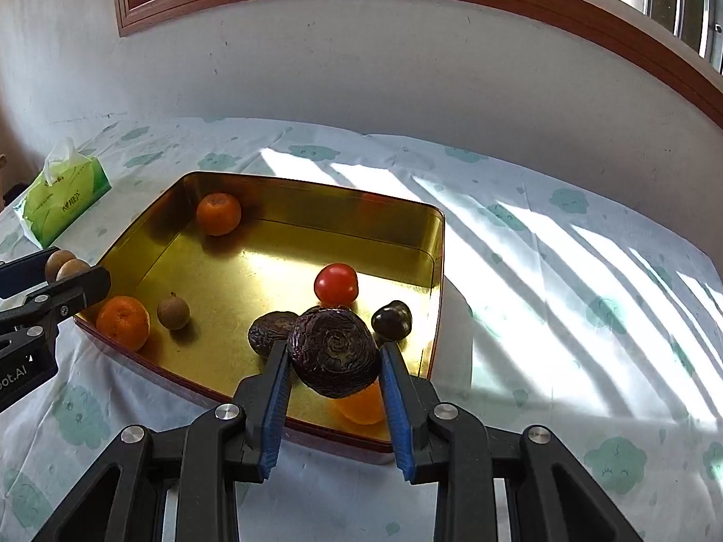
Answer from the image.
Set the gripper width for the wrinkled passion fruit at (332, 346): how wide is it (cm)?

My estimate is 3.0 cm.

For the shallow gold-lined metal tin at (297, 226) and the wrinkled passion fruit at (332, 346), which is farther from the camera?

It would be the shallow gold-lined metal tin.

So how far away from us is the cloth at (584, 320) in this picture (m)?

Its depth is about 0.213 m.

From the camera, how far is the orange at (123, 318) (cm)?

I'd say 18.2 cm.

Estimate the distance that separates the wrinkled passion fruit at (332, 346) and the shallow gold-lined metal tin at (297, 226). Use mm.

Somewhere around 195 mm.

